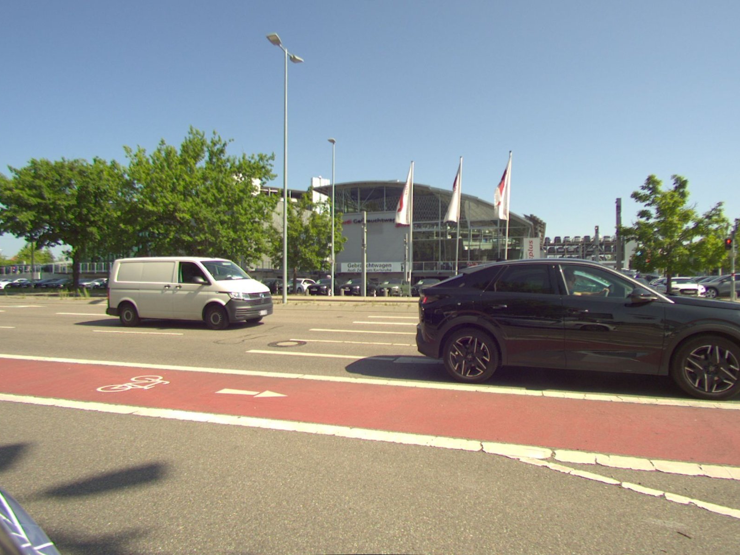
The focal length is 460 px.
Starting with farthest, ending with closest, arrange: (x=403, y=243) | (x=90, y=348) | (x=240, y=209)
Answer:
1. (x=403, y=243)
2. (x=240, y=209)
3. (x=90, y=348)

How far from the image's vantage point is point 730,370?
5.11 metres

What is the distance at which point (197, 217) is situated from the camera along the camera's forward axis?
33210 mm

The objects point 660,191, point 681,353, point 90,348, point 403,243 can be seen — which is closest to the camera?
point 681,353

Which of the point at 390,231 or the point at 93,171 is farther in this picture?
the point at 390,231

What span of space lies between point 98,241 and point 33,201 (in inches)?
199

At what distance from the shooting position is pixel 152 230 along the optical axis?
107 feet

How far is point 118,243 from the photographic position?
116 feet

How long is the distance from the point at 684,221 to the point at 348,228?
32541 mm

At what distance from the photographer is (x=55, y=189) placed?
39728 millimetres

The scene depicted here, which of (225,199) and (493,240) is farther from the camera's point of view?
(493,240)

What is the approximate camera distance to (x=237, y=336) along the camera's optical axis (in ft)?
36.1

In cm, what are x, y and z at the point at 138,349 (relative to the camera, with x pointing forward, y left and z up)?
(942, 472, -143)

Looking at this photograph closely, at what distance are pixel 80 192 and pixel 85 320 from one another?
3031cm

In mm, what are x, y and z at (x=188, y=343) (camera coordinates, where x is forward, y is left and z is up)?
(10123, 3976, -1416)

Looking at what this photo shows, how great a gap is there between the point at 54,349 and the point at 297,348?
5.11m

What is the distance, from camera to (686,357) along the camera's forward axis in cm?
528

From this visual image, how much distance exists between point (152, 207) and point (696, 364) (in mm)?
34118

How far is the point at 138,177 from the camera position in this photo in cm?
3169

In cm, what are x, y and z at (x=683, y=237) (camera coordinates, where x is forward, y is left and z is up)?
(2516, -1715, 215)

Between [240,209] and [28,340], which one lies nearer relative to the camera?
[28,340]

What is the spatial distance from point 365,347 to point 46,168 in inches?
1503

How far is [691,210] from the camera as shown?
25157 mm
